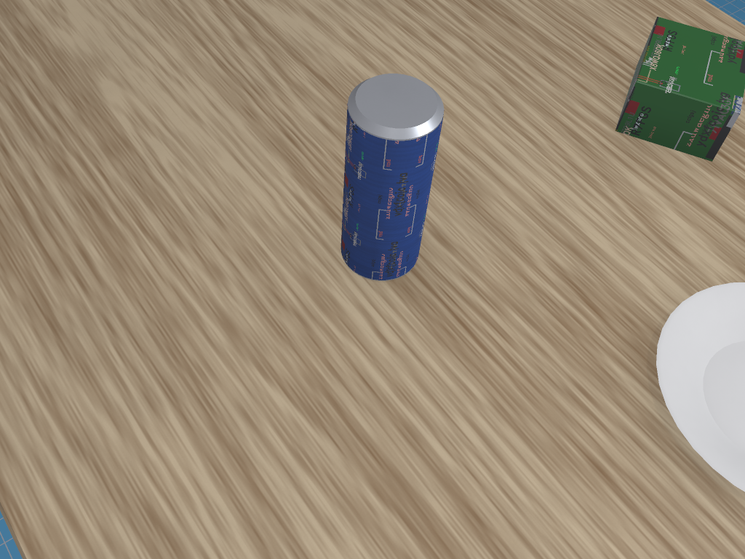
- the can at <388, 173>_width: 0.051 m
- front-most of the box at <685, 89>, the can at <388, 173>: The can
- direct distance the can at <388, 173>–the box at <685, 89>: 0.281 m
